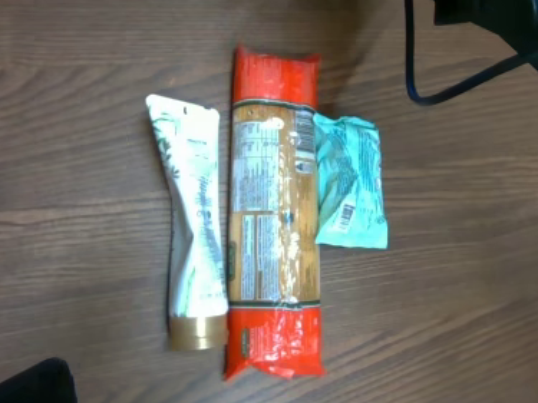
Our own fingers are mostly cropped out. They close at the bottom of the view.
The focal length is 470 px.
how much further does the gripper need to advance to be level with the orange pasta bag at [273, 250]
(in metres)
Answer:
Along the tool axis, the orange pasta bag at [273, 250] sits beyond the tool tip by 0.282 m.
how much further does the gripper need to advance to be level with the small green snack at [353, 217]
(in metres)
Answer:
Along the tool axis, the small green snack at [353, 217] sits beyond the tool tip by 0.324 m.
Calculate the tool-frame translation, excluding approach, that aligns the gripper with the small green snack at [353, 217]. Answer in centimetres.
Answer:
In the tool frame, pointing the fingers straight at the small green snack at [353, 217] calls for a shift of 3.9 cm to the right and 11.8 cm down.
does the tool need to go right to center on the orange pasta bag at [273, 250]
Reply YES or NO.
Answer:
NO.
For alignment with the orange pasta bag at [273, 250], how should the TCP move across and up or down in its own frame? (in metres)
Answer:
In the gripper's frame, pointing the fingers straight at the orange pasta bag at [273, 250] calls for a shift of 0.033 m to the left and 0.129 m down.
